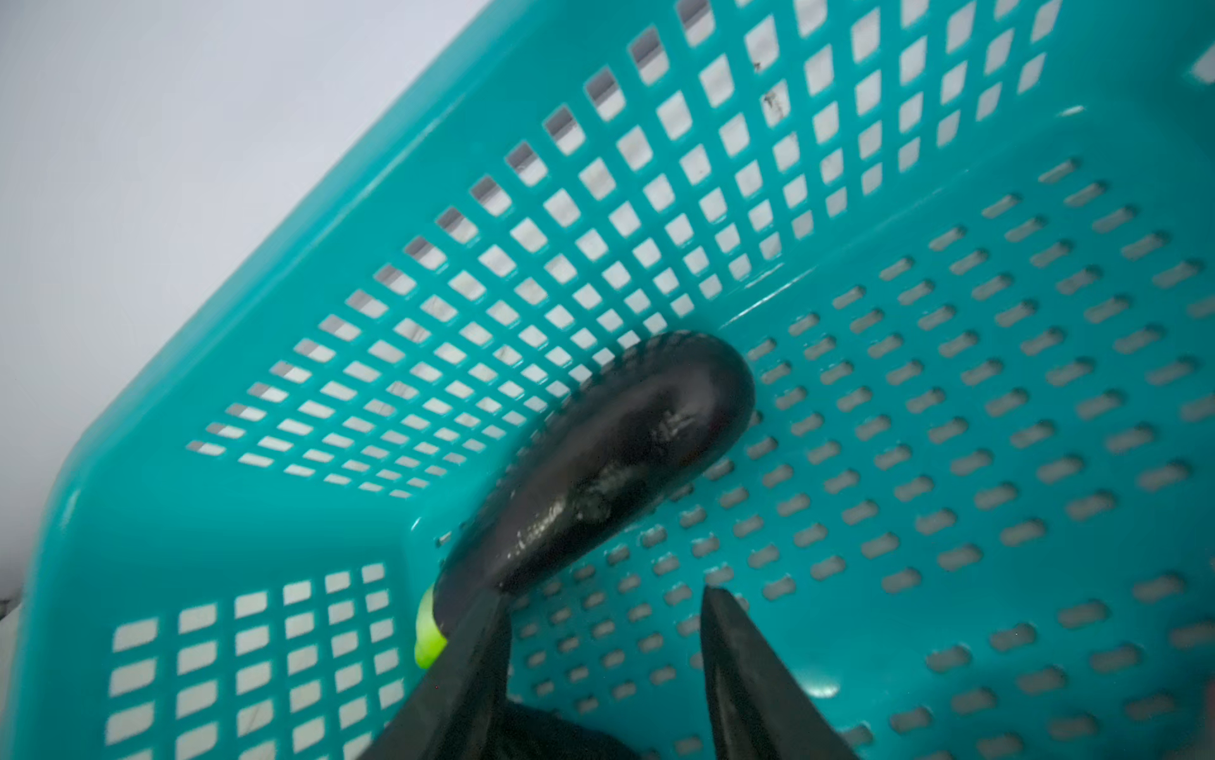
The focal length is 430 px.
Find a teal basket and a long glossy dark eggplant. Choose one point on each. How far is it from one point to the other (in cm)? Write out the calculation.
Teal basket: pixel (909, 194), depth ~ 13.2 cm
Long glossy dark eggplant: pixel (660, 415), depth ~ 11.9 cm
Gap in the image plane ~ 10.1 cm
Depth gap = 13.2 - 11.9 = 1.3 cm
Total distance = sqrt(gap in the image plane**2 + depth gap**2) = sqrt(10.1**2 + 1.3**2) = 10.2 cm
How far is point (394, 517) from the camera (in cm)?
18.4
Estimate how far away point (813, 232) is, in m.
0.135
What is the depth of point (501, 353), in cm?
13.8
